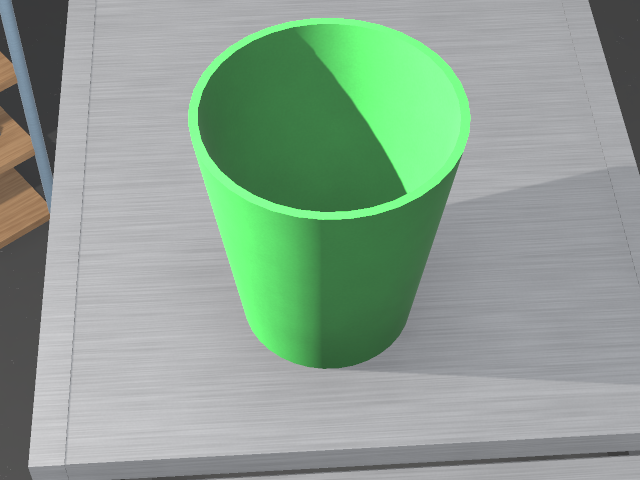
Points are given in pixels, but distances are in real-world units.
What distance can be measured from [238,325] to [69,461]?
80 mm

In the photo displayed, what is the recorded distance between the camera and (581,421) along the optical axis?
0.46m

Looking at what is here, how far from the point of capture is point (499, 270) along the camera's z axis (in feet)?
1.65

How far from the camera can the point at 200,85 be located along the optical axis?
1.390ft

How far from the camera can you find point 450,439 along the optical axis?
0.46 m

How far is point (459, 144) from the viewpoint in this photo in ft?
1.34

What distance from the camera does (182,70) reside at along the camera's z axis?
572mm

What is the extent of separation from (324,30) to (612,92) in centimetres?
17.3

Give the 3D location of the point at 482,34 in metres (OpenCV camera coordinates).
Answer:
(0.073, -0.092, 0.587)

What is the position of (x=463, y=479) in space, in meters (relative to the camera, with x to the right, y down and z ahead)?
(0.051, 0.085, 0.462)

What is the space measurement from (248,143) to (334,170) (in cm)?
4.1

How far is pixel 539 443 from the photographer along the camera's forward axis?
45.8cm

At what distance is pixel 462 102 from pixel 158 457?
0.16 metres

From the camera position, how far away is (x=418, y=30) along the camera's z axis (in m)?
0.59

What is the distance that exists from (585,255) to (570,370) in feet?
0.18

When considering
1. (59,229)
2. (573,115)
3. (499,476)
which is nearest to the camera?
(499,476)

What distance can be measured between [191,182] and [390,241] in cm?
14.6

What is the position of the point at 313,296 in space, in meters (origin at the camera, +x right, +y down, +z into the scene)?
(-0.002, 0.019, 0.429)

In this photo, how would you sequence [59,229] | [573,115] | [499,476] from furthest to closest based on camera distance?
[573,115], [59,229], [499,476]

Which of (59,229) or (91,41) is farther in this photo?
(91,41)

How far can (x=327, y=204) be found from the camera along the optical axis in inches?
19.60
